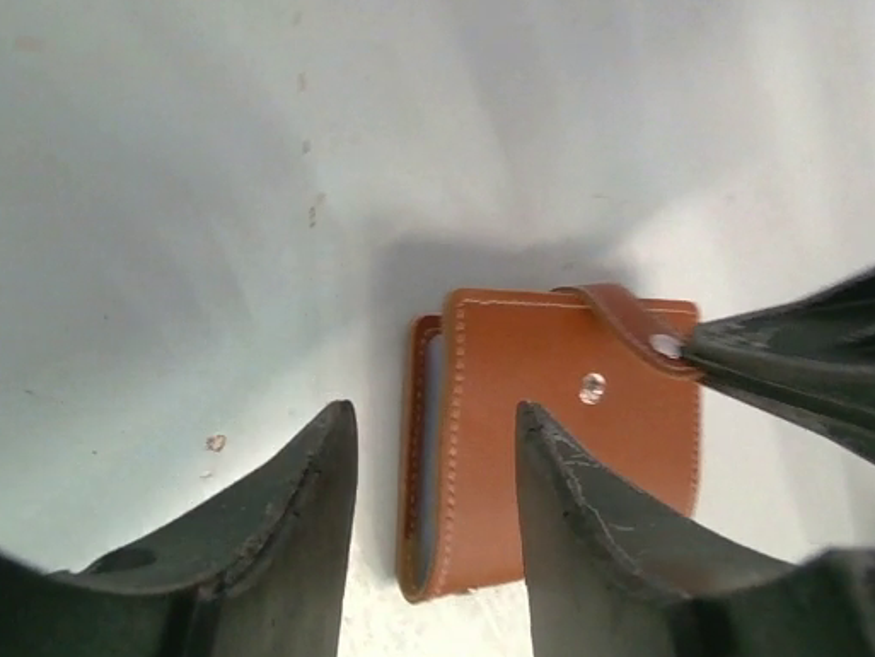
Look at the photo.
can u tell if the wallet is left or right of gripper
right
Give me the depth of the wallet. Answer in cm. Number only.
20
